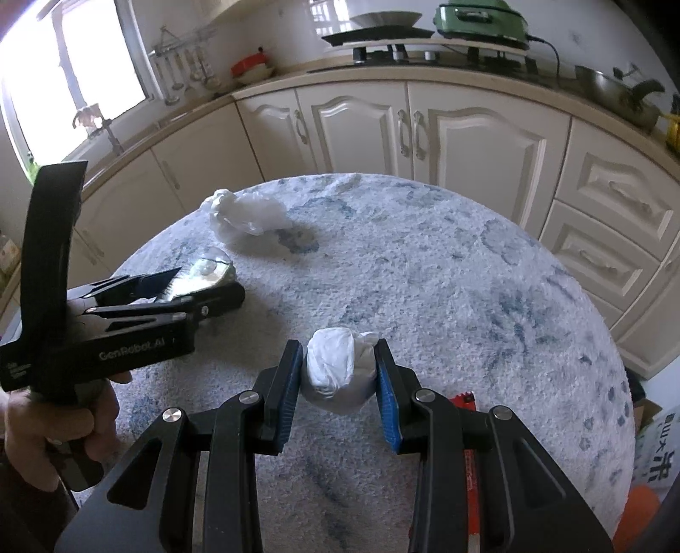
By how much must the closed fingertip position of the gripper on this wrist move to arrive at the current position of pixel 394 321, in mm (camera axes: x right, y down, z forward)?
(34, -12, 20)

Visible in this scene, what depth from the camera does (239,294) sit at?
170 millimetres

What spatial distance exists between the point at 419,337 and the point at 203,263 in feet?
0.510

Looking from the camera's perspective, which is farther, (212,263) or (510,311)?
(212,263)

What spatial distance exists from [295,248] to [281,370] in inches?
5.01

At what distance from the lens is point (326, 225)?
8.65 inches

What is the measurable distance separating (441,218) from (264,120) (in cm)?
97.0

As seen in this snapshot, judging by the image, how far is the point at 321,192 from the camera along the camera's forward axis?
256 millimetres

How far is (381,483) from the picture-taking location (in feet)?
0.307

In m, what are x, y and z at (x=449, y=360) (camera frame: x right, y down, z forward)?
(0.062, 0.044, 0.126)

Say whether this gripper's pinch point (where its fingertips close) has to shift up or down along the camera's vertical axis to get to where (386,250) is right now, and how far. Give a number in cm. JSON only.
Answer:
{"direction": "up", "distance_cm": 5.7}

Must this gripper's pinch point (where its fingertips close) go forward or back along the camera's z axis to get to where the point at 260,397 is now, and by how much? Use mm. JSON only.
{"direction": "back", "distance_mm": 51}

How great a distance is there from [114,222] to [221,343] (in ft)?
3.197

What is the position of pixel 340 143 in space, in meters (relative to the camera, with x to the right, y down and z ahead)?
(0.021, -0.435, 0.767)

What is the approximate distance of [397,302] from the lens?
0.157 m

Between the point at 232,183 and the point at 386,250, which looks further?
the point at 232,183

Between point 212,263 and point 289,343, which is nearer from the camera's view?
point 289,343

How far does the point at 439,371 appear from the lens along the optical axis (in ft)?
0.406

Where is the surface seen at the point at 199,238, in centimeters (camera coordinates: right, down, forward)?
(-14.4, -4.3, 25.4)

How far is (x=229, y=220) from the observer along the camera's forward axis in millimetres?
201

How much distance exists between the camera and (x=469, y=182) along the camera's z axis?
58.2 cm

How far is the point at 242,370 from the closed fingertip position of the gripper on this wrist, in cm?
6.2

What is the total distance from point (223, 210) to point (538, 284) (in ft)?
0.805

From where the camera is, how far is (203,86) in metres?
1.119

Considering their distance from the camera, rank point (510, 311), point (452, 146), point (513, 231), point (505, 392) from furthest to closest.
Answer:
1. point (452, 146)
2. point (513, 231)
3. point (510, 311)
4. point (505, 392)

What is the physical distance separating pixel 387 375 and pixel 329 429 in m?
0.052

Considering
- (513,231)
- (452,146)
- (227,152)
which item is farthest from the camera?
(227,152)
